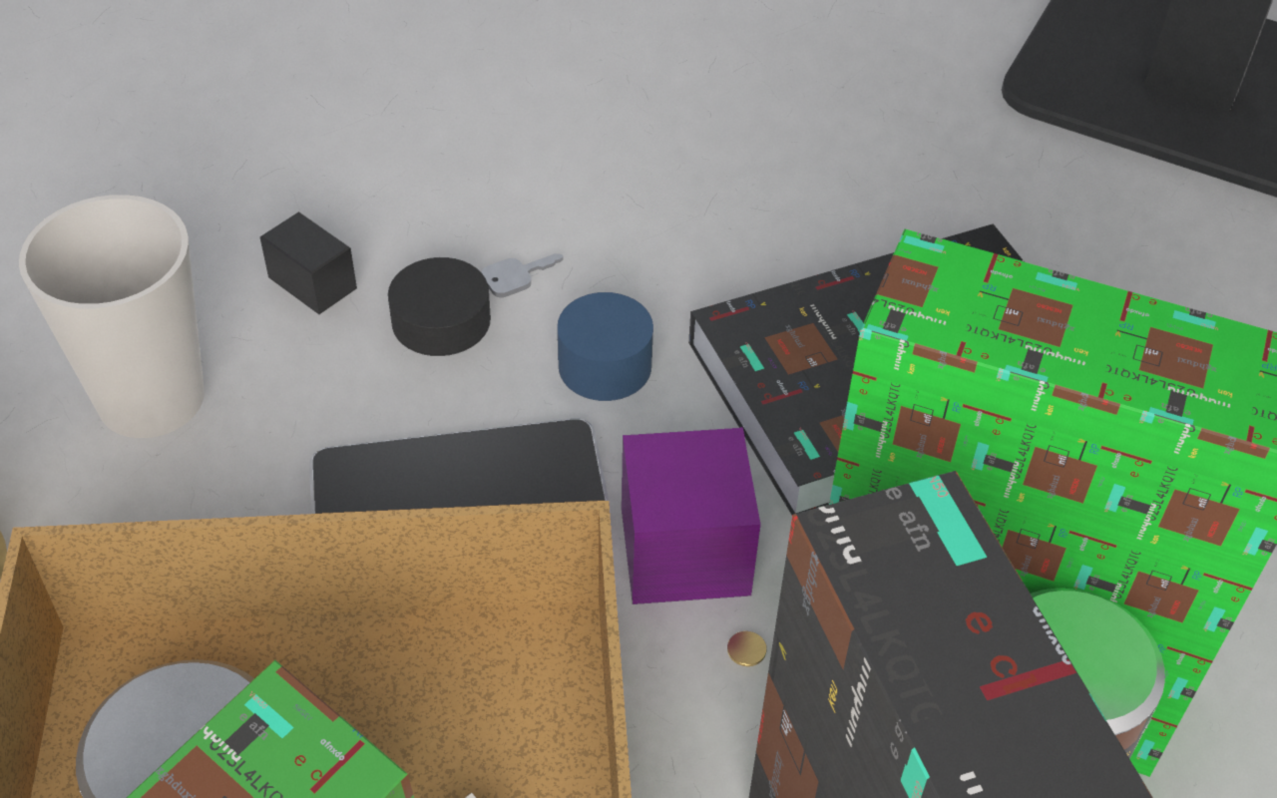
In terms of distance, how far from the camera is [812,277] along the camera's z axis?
0.88 metres

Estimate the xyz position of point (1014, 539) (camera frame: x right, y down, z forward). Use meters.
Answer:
(0.148, 0.055, 0.631)

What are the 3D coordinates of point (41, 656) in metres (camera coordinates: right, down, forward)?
(-0.266, 0.115, 0.713)

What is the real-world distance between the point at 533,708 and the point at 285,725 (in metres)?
0.15

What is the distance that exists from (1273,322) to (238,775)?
61.8 centimetres

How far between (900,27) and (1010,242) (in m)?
0.21

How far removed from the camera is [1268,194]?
968mm

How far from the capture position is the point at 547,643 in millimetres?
747

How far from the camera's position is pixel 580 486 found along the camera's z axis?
802 millimetres

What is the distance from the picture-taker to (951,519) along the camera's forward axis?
535 mm

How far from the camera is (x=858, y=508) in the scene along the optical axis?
21.14 inches

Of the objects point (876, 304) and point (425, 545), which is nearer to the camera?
point (876, 304)

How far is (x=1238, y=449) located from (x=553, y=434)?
370 mm

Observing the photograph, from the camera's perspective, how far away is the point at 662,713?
0.73m

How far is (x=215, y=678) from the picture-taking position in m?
0.69

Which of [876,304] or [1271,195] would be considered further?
[1271,195]

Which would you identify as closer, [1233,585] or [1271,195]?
[1233,585]
